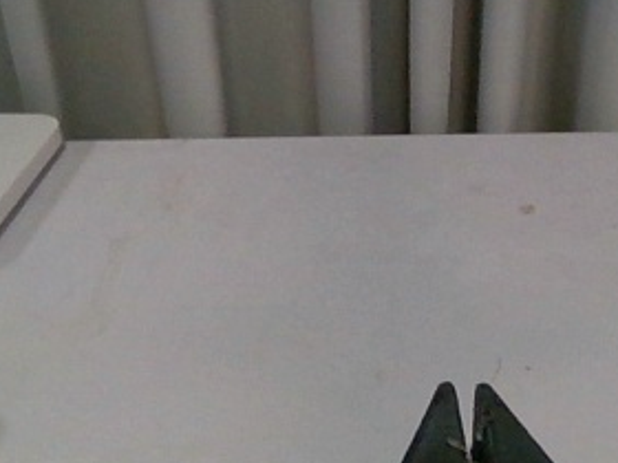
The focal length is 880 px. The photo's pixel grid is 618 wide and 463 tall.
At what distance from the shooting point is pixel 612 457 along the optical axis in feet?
1.038

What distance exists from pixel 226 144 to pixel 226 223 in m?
0.100

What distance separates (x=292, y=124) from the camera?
1.991 feet

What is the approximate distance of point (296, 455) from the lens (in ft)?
1.080

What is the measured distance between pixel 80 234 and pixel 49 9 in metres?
0.179

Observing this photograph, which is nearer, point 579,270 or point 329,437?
point 329,437

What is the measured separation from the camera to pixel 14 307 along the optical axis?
16.54 inches

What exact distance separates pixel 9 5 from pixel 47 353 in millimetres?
266

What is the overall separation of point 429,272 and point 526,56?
19.3 cm

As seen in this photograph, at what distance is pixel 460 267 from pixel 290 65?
223 millimetres

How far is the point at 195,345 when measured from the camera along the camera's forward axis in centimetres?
38.8

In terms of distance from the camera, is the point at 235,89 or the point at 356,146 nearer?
the point at 356,146

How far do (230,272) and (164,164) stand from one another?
131 millimetres

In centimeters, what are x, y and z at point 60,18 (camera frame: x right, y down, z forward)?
(-16.0, -13.8, 57.6)

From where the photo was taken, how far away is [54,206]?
1.643 feet

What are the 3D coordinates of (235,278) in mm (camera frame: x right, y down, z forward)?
(-35, 23, 428)

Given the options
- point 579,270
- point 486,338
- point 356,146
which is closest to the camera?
point 486,338

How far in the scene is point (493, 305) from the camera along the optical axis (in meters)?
0.397

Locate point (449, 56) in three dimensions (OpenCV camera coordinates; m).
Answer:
(0.088, -0.110, 0.544)

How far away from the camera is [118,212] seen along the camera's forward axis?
490 mm

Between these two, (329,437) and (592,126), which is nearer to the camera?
(329,437)

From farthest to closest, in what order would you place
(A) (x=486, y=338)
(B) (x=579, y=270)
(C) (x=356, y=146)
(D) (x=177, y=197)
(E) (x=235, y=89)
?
(E) (x=235, y=89) → (C) (x=356, y=146) → (D) (x=177, y=197) → (B) (x=579, y=270) → (A) (x=486, y=338)

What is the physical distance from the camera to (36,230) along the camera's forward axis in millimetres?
478
